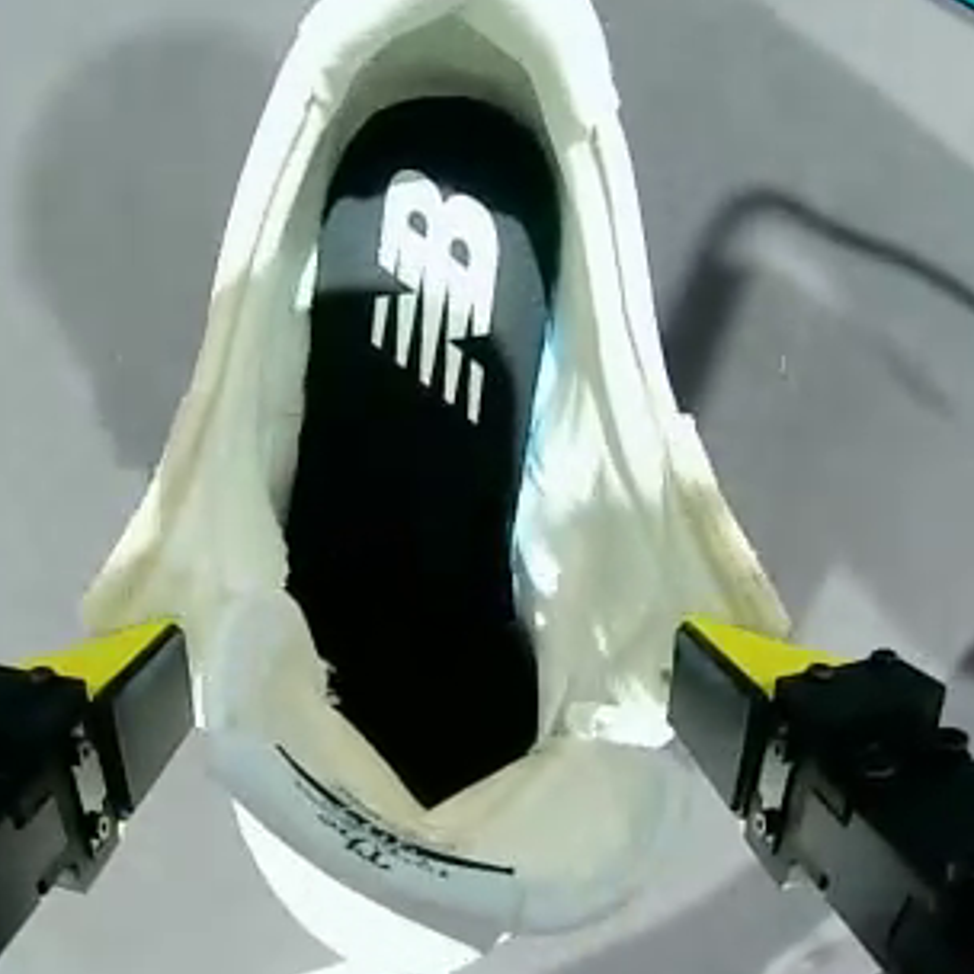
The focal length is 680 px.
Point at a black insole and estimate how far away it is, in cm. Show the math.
Position in the image: (440, 213)
Edges: (299, 446), (524, 456)
Size in pixels = √((524 − 299)² + (456 − 446)²) = 225 px
True size ≈ 5.6 cm
Depth = focal length × true size ÷ size in pixels = 680 × 5.6 ÷ 225 = 16.9 cm
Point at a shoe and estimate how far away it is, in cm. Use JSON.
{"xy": [434, 523], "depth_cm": 16.8}
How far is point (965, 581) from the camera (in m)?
0.234
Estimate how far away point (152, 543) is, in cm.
10.5
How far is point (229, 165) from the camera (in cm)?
19.7
